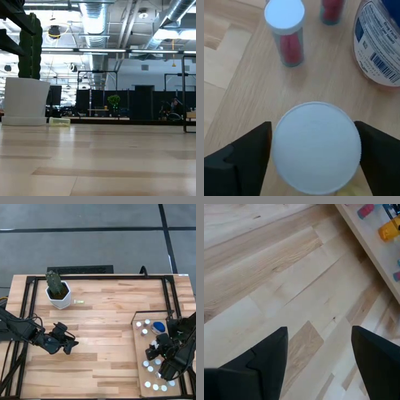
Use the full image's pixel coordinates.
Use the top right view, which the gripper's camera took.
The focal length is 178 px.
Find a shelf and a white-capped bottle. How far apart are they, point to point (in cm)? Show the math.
Shelf: pixel (245, 93), depth ≈ 16.8 cm
White-capped bottle: pixel (316, 147), depth ≈ 8.3 cm
Gap in the image plane ≈ 6.5 cm
Depth gap = 16.8 - 8.3 = 8.5 cm
Total distance = √(gap in the image plane² + depth gap²) = √(6.5² + 8.5²) = 10.7 cm
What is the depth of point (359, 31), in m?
0.130
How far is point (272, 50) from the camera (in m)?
0.176
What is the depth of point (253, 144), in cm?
7.5
